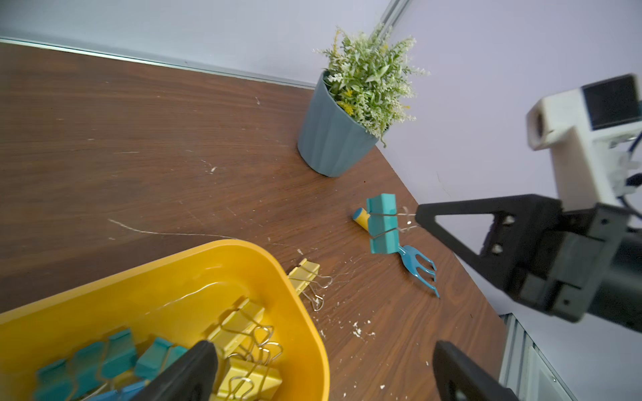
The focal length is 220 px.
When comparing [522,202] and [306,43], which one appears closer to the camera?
[522,202]

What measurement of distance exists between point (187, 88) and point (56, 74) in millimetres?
138

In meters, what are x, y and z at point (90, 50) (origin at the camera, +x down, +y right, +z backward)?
(-0.211, -0.309, -0.302)

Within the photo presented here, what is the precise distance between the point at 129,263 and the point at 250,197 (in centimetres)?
14.9

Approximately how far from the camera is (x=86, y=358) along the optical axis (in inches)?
6.58

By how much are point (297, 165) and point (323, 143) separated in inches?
2.52

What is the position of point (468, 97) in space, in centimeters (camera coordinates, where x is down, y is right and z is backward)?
(-24.8, 32.4, -49.7)

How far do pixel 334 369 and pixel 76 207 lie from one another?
1.015ft

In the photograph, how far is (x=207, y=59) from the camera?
0.404 meters

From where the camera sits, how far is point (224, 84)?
40.4cm

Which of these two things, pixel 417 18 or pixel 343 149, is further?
pixel 417 18

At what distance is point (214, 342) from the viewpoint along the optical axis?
211 mm

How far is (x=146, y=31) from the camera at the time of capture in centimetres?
32.8

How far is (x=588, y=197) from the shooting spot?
0.477 ft

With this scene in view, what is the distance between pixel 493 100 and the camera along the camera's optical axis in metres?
0.470

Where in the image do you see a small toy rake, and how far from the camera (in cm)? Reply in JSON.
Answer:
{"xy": [418, 266], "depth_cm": 42.4}

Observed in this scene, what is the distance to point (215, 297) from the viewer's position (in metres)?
0.234

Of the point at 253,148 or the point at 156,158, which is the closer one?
the point at 156,158
